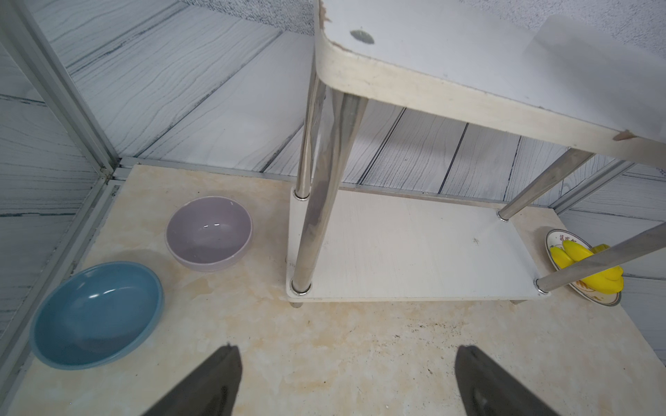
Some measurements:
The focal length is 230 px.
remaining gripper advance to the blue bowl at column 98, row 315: 14.9 centimeters
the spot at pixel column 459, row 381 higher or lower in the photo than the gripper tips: lower
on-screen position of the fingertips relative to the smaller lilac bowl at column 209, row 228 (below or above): below
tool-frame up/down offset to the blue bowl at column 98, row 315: down 14.4 centimeters
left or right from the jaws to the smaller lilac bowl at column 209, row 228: left
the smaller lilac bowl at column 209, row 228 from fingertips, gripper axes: left 21.3 centimeters, down 9.4 centimeters, forward 26.8 centimeters
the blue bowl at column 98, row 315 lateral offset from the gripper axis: left 30.7 centimeters
